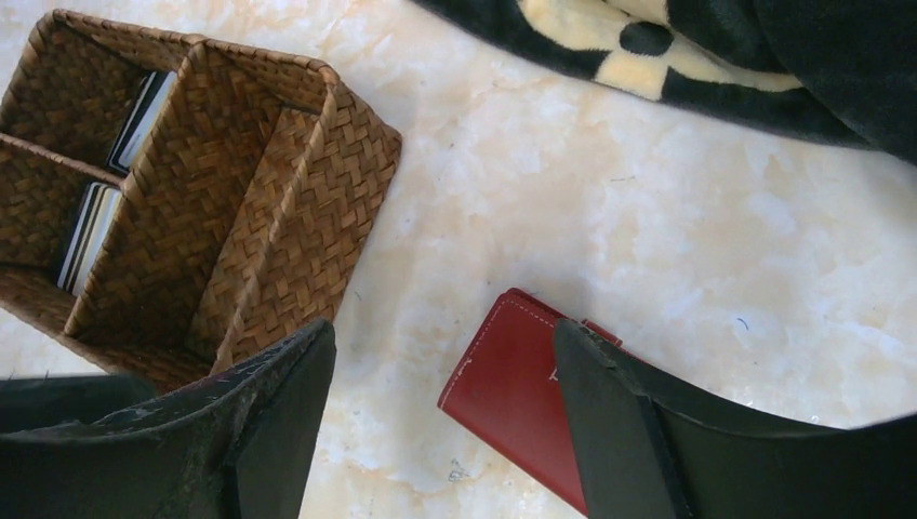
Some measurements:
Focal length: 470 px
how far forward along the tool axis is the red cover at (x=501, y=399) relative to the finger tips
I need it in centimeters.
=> Approximately 1.7 cm.
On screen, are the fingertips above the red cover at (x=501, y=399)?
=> Yes.
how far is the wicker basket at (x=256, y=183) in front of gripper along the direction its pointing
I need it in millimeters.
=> It's 178 mm.
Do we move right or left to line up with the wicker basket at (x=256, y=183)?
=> Left, as far as I can tell.
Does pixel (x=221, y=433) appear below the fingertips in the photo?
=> Yes.
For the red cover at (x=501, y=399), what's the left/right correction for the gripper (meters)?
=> It's 0.025 m right.
